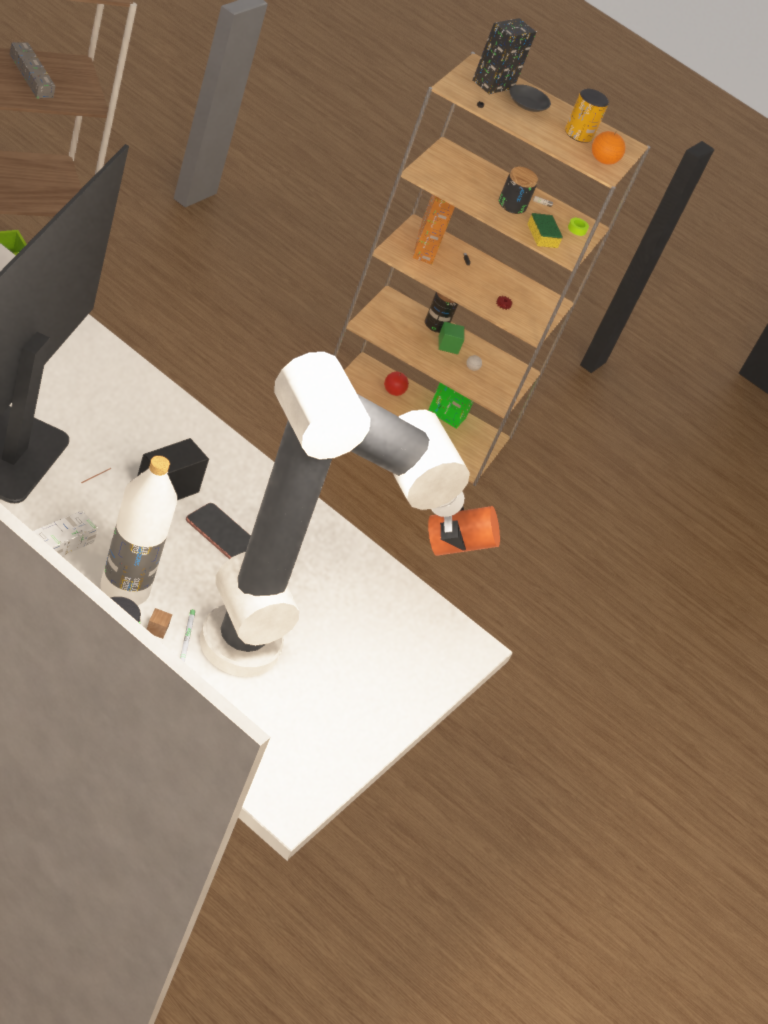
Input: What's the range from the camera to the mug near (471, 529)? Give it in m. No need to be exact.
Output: 2.8
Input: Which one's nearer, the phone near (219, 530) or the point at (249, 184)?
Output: phone near (219, 530)
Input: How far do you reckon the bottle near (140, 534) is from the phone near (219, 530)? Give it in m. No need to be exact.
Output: 0.3
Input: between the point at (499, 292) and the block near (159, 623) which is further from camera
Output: point at (499, 292)
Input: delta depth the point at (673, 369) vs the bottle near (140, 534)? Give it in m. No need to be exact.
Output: 2.5
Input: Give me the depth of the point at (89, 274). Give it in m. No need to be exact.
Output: 3.0
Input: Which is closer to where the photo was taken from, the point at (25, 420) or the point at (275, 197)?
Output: point at (25, 420)
